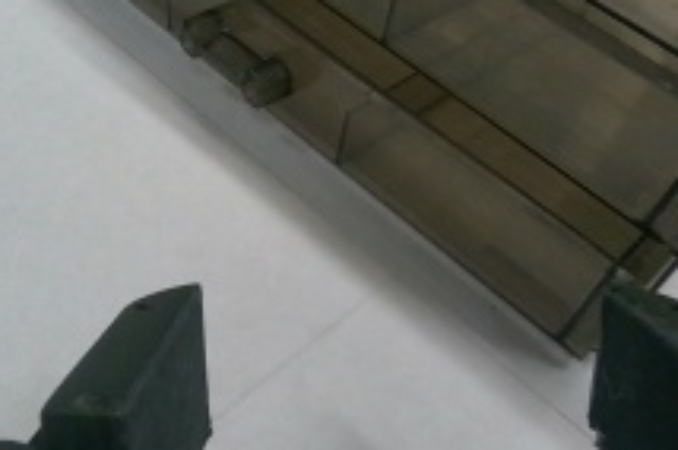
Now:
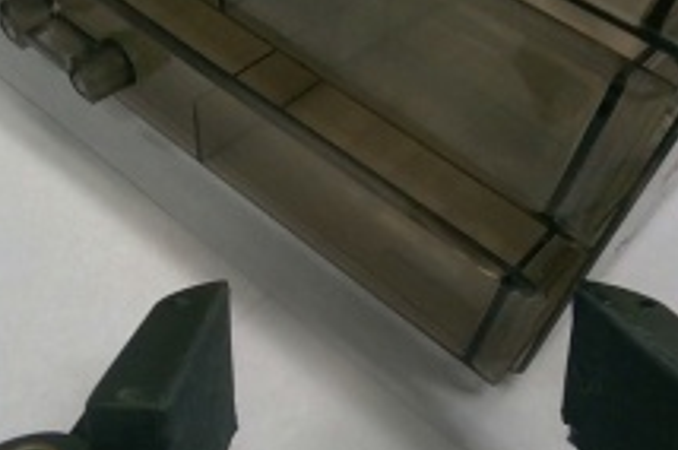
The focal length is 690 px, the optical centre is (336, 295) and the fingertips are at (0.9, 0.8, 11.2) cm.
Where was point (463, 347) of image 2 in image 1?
[557, 326]
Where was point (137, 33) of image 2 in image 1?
[300, 53]
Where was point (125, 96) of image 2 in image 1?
[278, 104]
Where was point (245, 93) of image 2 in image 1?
[395, 109]
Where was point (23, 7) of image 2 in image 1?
[203, 26]
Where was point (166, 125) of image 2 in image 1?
[309, 131]
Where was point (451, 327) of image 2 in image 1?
[544, 311]
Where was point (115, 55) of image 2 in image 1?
[279, 70]
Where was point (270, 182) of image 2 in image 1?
[401, 182]
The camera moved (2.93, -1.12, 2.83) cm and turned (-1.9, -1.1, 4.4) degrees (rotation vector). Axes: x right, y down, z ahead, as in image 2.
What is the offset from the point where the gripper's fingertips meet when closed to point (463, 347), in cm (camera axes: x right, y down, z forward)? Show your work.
Match in image 1: (557, 326)
Lens distortion: small
Without the rotation = (557, 326) rotated by (1.9, 1.1, -4.4) degrees = (572, 286)
Disparity in x = 572 − 463 = 109 px
Pixels from centre = 572 − 336 = 236 px
Depth = (focal length × move right − pixels from centre × move ahead) / disparity = (690 × 2.93 − 236 × 2.83) / 109 = (2021.7 − 667.88) / 109 = 1353.82 / 109 = 12.4 cm
Right of the camera = (x − centre x) × depth / focal length = (463 − 336) × 12.4 / 690 = 2.3 cm
Down from the camera = (y − centre y) × depth / focal length = (347 − 295) × 12.4 / 690 = 0.9 cm
Offset = (right, down, depth) − fingertips = (2.3, 0.9, 12.4) − (0.9, 0.8, 11.2) = (1.4, 0.1, 1.2) cm
Between the fingers? maybe
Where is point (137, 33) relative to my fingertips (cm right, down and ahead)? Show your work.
Match in image 1: (300, 53)
Lens distortion: small
Without the rotation = (300, 53) rotated by (1.9, 1.1, -4.4) degrees = (293, 30)
Disparity in x = 293 − 137 = 156 px
Pixels from centre = 293 − 336 = -43 px
Depth = (focal length × move right − pixels from centre × move ahead) / disparity = (690 × 2.93 − (-43) × 2.83) / 156 = (2021.7 − (-121.69)) / 156 = 2143.39 / 156 = 13.7 cm
Right of the camera = (x − centre x) × depth / focal length = (137 − 336) × 13.7 / 690 = -4.0 cm
Down from the camera = (y − centre y) × depth / focal length = (33 − 295) × 13.7 / 690 = -5.2 cm
Offset = (right, down, depth) − fingertips = (-4.0, -5.2, 13.7) − (0.9, 0.8, 11.2) = (-4.9, -6.0, 2.5) cm
Between the fingers? no
